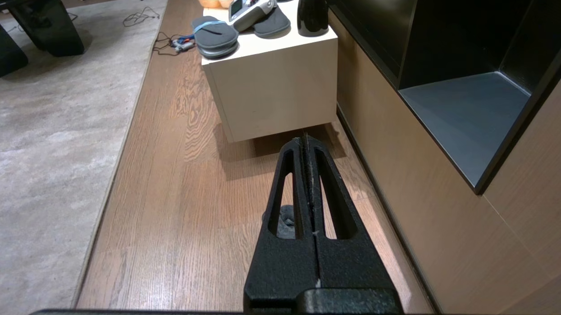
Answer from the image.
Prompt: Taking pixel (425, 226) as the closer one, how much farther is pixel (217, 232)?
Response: 9.5 inches

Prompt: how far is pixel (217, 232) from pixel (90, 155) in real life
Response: 27.7 inches

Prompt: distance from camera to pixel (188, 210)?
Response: 37.1 inches

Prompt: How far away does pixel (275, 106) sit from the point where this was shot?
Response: 35.9 inches

